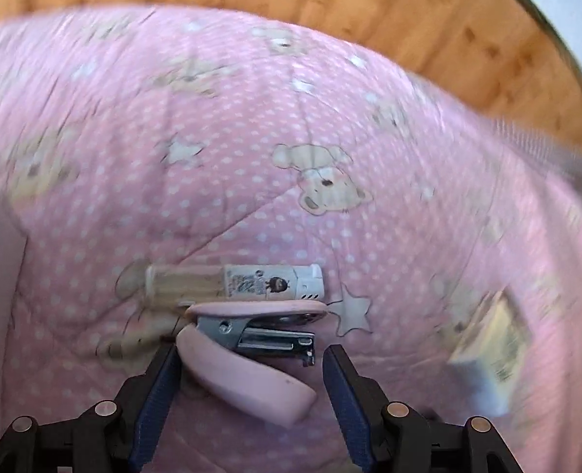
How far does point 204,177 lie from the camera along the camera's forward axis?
15.8 cm

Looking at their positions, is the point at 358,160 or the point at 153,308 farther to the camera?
the point at 358,160

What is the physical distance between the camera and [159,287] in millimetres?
122

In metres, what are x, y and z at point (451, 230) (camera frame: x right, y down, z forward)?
(0.127, -0.008, 0.215)

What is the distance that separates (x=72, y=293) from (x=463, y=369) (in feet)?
0.701

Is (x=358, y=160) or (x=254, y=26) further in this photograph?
(x=254, y=26)

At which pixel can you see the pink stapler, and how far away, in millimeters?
(253, 378), 91 millimeters

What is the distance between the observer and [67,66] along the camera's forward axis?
0.562 ft

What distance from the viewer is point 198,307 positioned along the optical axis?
11.6cm

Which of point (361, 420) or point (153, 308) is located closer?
point (361, 420)

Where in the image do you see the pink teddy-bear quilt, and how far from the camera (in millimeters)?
(234, 144), 177 millimeters

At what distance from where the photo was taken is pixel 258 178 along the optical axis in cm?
17.0

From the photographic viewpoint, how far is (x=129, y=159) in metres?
0.148

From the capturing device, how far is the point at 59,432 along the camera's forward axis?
4.9 centimetres

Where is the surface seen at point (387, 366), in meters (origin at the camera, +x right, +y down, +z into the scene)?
(0.053, 0.066, 0.142)

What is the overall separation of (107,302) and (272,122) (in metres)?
0.154

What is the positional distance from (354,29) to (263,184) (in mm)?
298

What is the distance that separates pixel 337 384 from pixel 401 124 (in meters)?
0.250

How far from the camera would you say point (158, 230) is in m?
0.134
